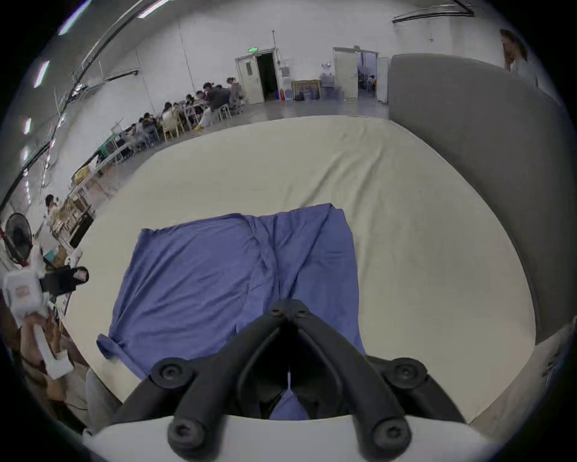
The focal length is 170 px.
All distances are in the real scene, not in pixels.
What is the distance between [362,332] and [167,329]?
1.083 ft

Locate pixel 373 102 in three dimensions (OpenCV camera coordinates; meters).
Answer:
(3.096, -4.721, 4.578)

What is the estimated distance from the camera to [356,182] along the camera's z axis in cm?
42.9

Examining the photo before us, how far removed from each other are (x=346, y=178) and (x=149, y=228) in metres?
0.589

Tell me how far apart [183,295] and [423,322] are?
42.5 cm

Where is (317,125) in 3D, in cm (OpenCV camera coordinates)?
(15.9, -57.6, 81.1)

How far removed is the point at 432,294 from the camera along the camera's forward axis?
214 mm

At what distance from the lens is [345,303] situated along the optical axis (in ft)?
0.773

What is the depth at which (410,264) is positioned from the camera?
259 mm

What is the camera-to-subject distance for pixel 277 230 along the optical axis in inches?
13.48

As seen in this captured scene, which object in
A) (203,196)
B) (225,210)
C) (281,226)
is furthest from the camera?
(203,196)

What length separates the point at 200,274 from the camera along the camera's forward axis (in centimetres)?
30.0

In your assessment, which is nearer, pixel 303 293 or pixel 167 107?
pixel 303 293

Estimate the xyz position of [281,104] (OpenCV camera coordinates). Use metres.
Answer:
(-0.231, -4.209, 4.680)

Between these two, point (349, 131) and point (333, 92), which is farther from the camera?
point (333, 92)

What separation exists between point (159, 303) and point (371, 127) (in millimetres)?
1125

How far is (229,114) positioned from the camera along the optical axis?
4.003 metres

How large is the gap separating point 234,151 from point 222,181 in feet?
0.861

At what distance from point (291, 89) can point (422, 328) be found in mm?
7002

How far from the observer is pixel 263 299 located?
25.6 centimetres

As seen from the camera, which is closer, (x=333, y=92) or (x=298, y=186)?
(x=298, y=186)

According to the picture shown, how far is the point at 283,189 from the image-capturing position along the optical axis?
17.36 inches

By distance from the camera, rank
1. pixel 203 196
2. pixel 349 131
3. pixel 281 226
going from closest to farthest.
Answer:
1. pixel 281 226
2. pixel 203 196
3. pixel 349 131
